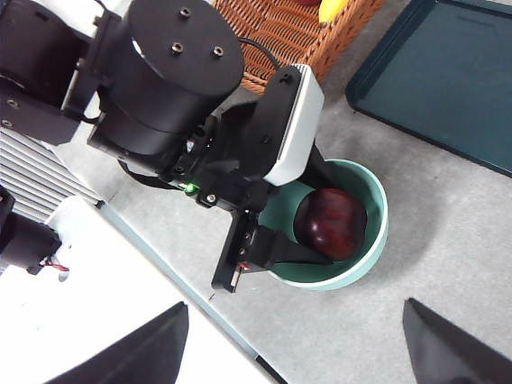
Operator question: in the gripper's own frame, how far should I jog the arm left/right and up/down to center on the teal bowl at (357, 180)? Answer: You'd move 52 millimeters to the right and 26 millimeters down.
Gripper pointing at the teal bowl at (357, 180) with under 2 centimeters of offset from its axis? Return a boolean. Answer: false
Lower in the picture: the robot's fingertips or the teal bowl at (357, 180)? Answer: In the picture, the robot's fingertips appear lower than the teal bowl at (357, 180).
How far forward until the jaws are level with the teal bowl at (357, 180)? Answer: 229 millimeters ahead.
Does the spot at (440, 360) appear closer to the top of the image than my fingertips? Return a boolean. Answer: False.
